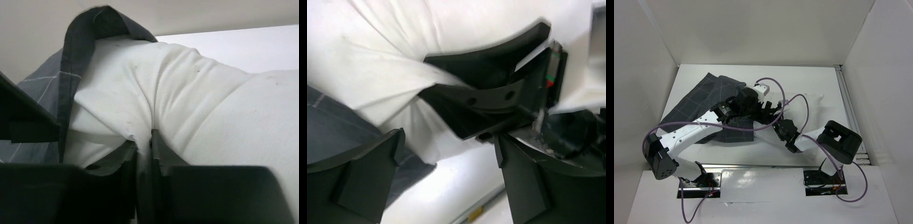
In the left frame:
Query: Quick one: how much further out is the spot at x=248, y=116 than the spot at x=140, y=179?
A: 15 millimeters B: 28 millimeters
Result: B
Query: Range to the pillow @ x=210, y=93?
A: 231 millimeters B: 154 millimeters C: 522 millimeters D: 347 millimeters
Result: B
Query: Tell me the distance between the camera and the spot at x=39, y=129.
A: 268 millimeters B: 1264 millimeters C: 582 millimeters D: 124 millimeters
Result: D
